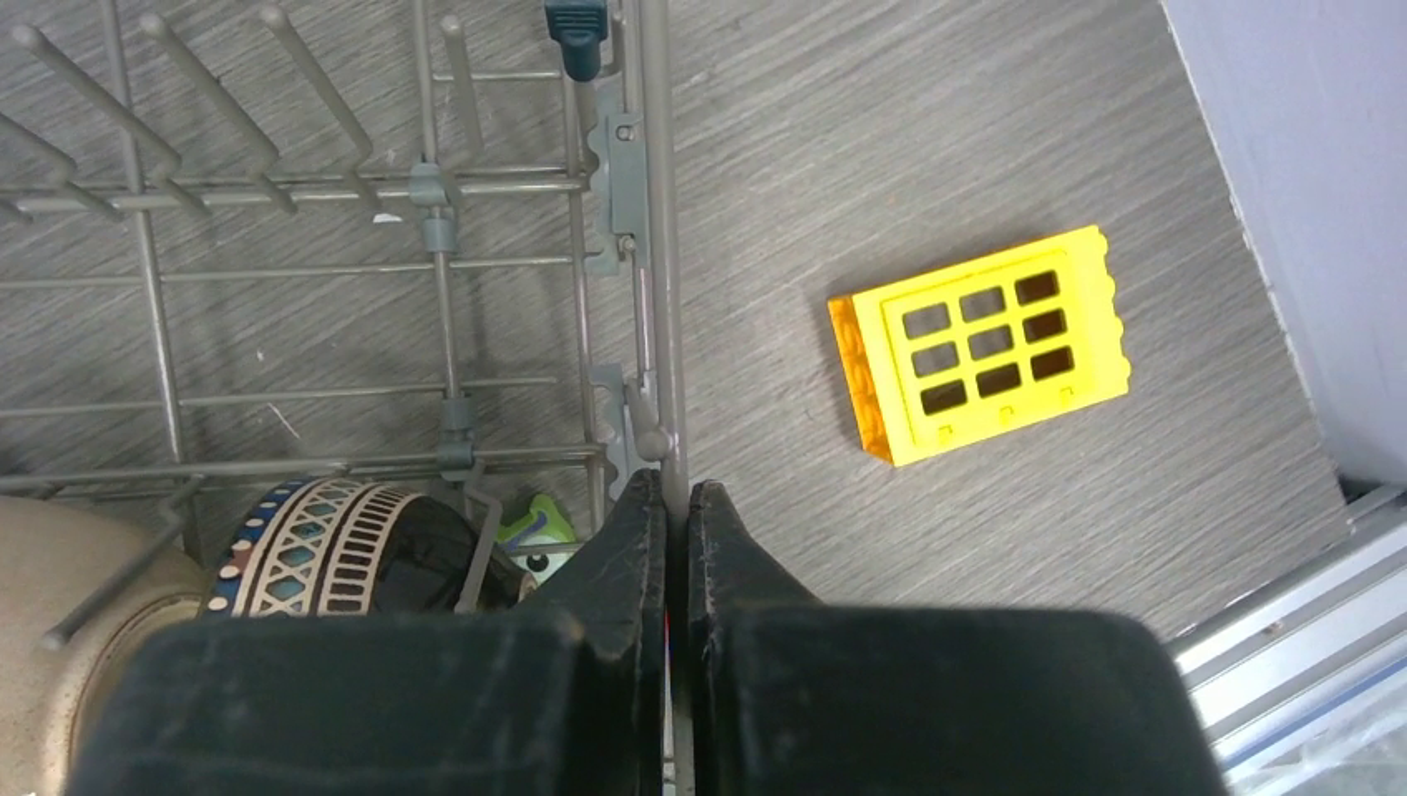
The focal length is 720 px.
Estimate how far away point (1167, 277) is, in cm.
29.8
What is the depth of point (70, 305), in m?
0.248
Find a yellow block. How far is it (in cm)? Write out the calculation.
Position in the image: (979, 344)
Edges: (851, 386), (1114, 312)
Apparent span = √((1114 − 851)² + (386 − 312)²) = 273 px
Physical span ≈ 9.9 cm
Distance from the camera = focal length × physical span ÷ apparent span = 720 × 9.9 ÷ 273 = 26.1 cm
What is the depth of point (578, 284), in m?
0.268
